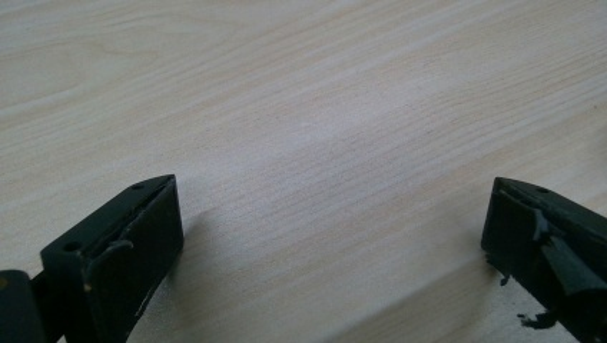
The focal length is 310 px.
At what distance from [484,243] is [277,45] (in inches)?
4.29

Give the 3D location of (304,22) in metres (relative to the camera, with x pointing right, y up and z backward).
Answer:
(0.001, 0.067, -0.140)

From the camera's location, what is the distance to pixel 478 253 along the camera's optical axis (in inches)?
3.70

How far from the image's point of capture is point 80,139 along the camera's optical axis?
11.6 cm

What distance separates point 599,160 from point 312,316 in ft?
0.36

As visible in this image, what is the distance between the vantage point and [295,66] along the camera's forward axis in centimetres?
12.8

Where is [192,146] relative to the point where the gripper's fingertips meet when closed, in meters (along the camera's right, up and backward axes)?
(-0.051, 0.016, -0.002)

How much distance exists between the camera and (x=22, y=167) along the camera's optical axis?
4.40 inches

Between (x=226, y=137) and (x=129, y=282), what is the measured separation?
0.06m

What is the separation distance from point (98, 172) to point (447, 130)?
127 mm

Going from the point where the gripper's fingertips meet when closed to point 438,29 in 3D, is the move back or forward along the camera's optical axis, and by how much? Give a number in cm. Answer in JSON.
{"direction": "forward", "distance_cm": 2.4}

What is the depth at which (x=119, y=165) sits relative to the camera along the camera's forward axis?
0.11 m

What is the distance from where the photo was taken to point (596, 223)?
62 millimetres

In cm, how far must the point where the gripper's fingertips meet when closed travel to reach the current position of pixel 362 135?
2.3

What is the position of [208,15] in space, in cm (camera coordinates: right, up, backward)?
(-4.4, 7.3, -14.3)

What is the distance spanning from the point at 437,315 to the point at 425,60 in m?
0.10

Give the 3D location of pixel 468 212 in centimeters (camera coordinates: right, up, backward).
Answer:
(5.3, -1.3, -9.8)

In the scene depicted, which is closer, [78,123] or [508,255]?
[508,255]

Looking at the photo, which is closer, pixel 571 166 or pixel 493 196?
pixel 493 196

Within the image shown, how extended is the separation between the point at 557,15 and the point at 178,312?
0.642ft

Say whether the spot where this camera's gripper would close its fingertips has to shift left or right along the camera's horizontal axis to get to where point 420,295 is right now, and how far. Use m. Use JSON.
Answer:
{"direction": "right", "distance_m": 0.023}

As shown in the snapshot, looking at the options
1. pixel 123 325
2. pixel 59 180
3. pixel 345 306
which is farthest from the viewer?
pixel 59 180

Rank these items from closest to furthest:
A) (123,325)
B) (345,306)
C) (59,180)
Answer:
(123,325), (345,306), (59,180)

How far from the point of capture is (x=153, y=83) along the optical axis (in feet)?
0.42

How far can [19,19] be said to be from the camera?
0.476 ft

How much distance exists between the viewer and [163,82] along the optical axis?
5.01 inches
